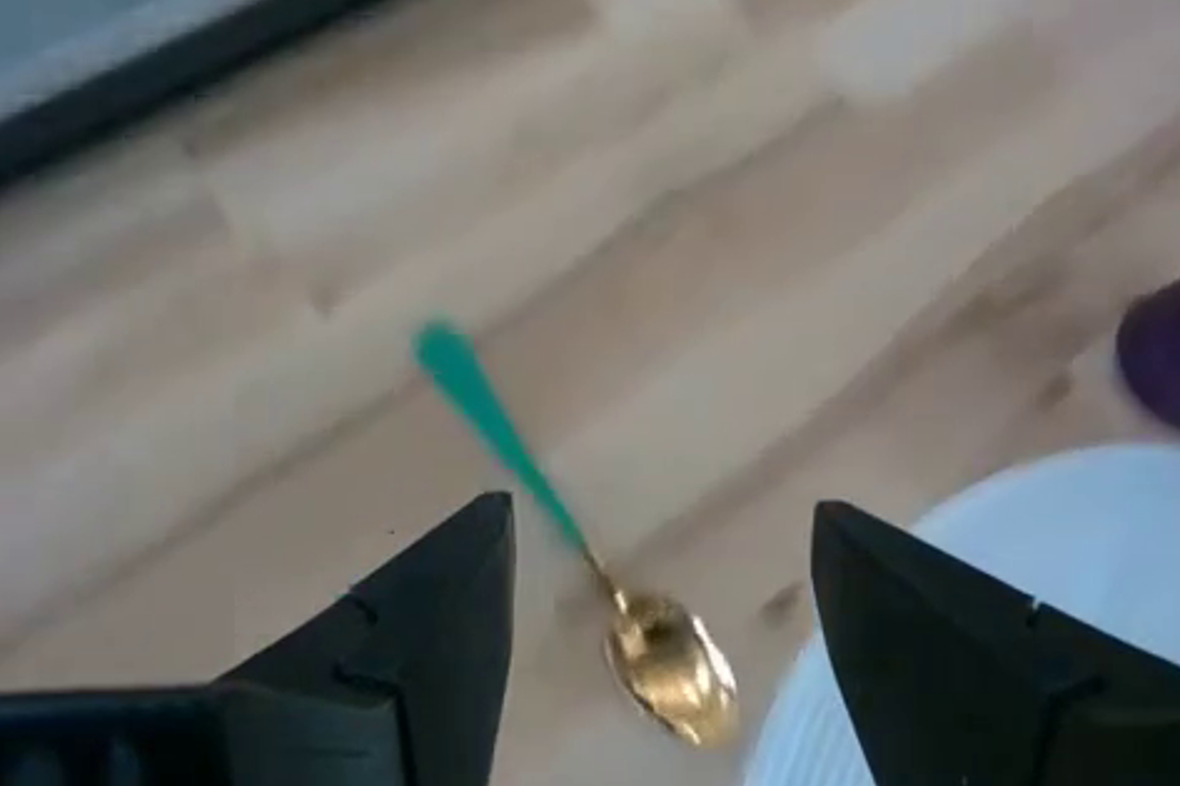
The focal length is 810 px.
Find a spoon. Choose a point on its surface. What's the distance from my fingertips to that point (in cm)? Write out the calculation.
Where the fingertips would meet: at (675, 533), depth ≈ 11.0 cm
Spoon: at (547, 502), depth ≈ 28.7 cm
Forward = object depth - fingertip depth = 28.7 - 11.0 = 17.7 cm
Right of the fingertips ≈ -2.9 cm
Down from the fingertips ≈ 2.0 cm
Distance = √(forward² + right² + down²) = √(17.7² + (-2.9)² + 2.0²) = 18.0 cm
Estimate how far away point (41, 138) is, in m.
0.28
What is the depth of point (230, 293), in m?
0.29
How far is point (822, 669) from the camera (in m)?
0.28
